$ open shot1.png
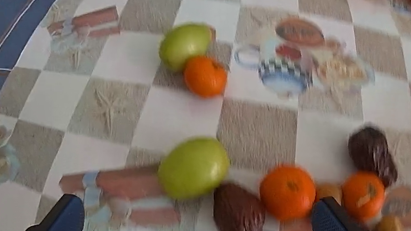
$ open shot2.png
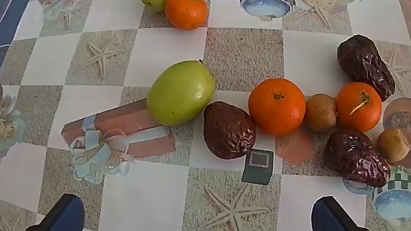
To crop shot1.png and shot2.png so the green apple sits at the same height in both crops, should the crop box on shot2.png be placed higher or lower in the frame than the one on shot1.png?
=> higher
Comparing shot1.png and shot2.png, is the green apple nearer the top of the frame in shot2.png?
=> yes
